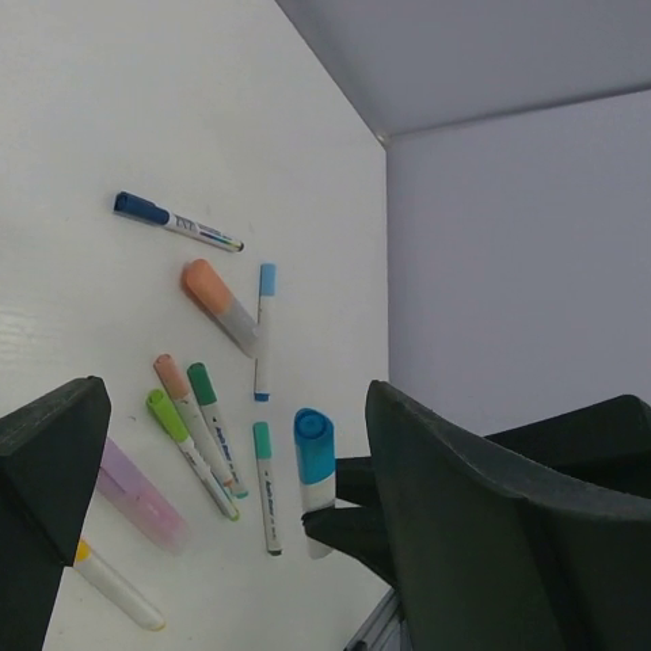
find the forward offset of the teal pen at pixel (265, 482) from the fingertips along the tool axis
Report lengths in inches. About 4.2in, forward only.
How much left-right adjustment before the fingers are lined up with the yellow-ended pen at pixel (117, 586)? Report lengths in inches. Close to 2.8in left.
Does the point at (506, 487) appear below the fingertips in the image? Yes.
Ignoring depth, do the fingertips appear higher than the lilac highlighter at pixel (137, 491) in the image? Yes.
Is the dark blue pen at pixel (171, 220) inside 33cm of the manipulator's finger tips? yes
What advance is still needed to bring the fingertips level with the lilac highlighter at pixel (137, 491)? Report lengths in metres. Approximately 0.037m.
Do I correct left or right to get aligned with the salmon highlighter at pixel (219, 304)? From what I can see, left.
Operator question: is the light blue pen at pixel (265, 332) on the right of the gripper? yes
